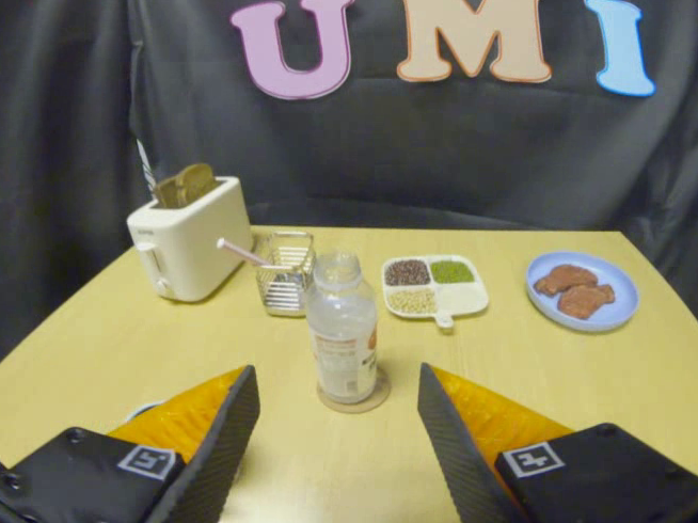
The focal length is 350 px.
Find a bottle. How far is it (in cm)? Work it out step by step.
Pixel: (343, 332)
Opposite edges: (308, 328), (376, 328)
Span in the image = 376 - 308 = 68 px
True span ≈ 5.6 cm
Distance = focal length · true span / span in the image = 350 · 5.6 / 68 = 28.8 cm
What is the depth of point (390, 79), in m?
0.68
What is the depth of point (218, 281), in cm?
55.9
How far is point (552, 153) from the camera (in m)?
0.67
